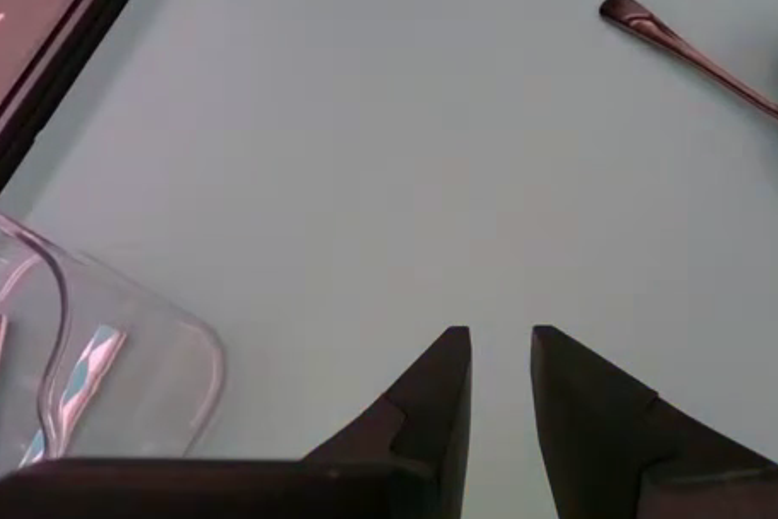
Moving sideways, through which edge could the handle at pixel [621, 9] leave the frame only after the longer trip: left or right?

Left

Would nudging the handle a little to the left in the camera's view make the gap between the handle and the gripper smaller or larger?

Smaller

